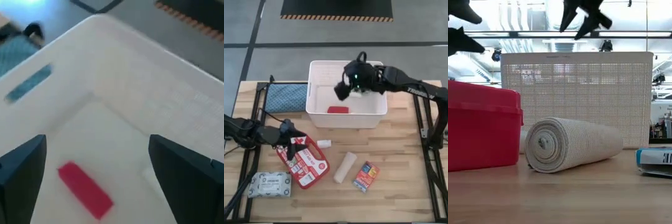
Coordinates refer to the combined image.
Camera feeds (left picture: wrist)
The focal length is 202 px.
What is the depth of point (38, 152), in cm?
8.9
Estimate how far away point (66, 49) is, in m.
0.295
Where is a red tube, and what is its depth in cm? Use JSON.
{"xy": [85, 188], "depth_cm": 36.5}
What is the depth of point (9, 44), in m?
0.516
